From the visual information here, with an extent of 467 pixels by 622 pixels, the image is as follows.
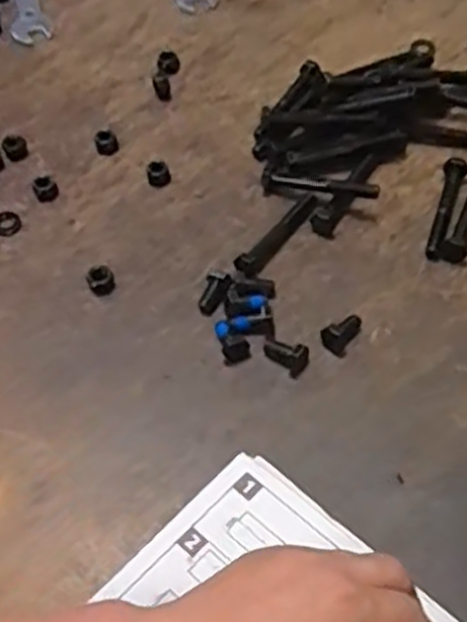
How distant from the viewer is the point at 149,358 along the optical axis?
0.49 metres

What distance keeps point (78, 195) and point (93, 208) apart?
0.052ft

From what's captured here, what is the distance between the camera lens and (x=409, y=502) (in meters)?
0.43

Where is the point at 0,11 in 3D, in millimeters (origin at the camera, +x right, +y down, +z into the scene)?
(-195, -242, 717)

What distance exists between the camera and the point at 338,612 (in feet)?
0.98

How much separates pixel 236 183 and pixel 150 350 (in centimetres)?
15.3

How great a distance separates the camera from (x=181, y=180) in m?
0.59

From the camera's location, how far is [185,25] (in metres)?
0.71

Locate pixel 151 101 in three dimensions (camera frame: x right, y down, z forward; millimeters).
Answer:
(-63, -154, 647)

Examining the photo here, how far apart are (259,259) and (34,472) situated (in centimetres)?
20.3

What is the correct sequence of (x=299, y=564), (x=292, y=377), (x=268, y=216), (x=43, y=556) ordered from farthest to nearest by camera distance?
(x=268, y=216), (x=292, y=377), (x=43, y=556), (x=299, y=564)

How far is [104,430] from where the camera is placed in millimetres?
462

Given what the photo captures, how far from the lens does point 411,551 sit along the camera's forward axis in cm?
41.2

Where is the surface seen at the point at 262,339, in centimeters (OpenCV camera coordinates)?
(1.8, 2.0, 49.5)

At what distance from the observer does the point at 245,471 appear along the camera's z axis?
0.42 meters

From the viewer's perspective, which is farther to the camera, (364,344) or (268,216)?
(268,216)

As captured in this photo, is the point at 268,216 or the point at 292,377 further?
the point at 268,216

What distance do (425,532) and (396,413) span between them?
7.6cm

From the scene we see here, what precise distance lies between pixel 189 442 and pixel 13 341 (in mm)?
135

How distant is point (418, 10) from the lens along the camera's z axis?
28.21 inches

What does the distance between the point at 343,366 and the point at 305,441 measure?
5.9cm

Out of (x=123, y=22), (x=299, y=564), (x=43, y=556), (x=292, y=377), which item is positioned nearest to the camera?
(x=299, y=564)
